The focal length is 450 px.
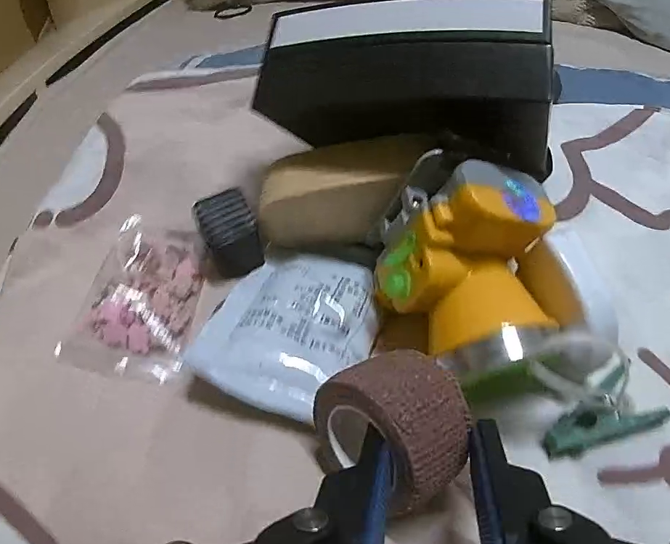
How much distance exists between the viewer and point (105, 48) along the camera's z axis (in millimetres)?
475

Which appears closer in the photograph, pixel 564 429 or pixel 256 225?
pixel 564 429

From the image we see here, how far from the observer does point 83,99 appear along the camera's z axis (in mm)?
358

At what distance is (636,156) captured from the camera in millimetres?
226

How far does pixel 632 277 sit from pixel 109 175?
10.87 inches

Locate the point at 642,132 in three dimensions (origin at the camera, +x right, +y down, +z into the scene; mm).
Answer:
(195, -100, 232)

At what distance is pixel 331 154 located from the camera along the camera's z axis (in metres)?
0.177

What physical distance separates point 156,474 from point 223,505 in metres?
0.028

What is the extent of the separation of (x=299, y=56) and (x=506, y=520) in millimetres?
167

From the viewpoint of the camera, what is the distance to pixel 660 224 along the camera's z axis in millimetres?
195

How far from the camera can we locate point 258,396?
0.140 meters

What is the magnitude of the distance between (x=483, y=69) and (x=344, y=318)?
10.3 centimetres

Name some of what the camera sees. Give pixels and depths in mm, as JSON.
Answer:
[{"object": "yellow headlamp", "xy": [467, 266], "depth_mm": 144}, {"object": "brown bandage roll", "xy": [393, 424], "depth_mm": 102}]

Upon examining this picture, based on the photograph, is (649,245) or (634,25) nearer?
(649,245)

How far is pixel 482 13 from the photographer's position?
0.132 meters

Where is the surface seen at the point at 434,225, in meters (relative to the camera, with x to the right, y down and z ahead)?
(0.032, -0.015, 0.142)

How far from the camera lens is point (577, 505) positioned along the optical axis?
11.8 centimetres

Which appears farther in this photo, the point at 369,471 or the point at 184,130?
the point at 184,130
